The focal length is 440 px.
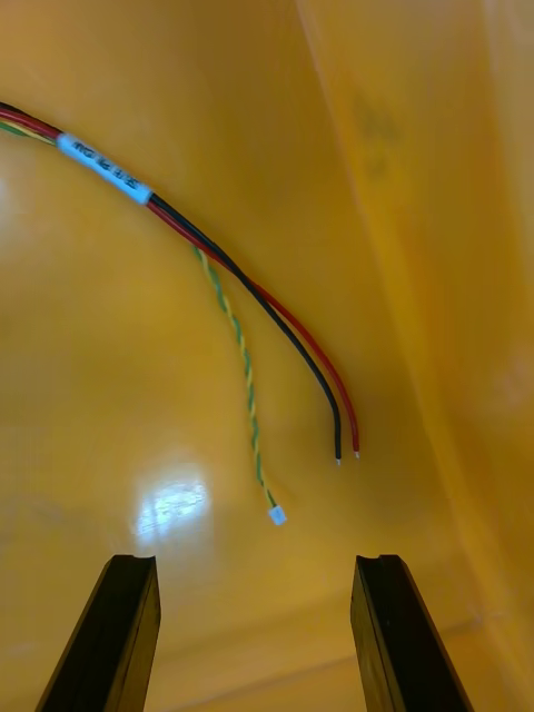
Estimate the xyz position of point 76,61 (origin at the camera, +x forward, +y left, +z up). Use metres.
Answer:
(0.100, 0.042, 0.067)

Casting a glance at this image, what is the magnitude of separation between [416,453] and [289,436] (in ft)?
0.146

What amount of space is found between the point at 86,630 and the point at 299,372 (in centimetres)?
8.4

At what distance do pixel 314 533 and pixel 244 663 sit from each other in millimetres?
80

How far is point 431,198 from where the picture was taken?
0.115 m

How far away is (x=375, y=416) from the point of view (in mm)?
142

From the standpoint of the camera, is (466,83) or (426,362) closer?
(466,83)

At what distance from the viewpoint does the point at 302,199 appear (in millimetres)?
114

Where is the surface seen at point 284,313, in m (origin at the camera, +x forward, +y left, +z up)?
(0.126, -0.008, 0.012)

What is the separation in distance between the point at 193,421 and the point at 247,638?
4.29 inches

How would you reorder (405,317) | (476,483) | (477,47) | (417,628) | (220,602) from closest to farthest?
(417,628)
(477,47)
(405,317)
(476,483)
(220,602)

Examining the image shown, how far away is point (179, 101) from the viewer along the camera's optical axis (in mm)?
104

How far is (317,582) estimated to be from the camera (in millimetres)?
172

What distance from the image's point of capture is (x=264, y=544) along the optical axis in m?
0.162

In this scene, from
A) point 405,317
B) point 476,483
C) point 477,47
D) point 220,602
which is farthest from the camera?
point 220,602

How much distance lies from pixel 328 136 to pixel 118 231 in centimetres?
5.9

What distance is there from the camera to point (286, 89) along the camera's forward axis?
10.4 cm

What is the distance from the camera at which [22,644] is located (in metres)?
0.179

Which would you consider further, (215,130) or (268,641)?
(268,641)

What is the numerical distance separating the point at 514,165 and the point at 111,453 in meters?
0.141

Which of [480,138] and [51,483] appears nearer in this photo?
[480,138]

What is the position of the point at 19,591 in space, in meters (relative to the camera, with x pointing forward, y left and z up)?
(0.166, 0.091, -0.090)

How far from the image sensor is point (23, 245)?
115 millimetres
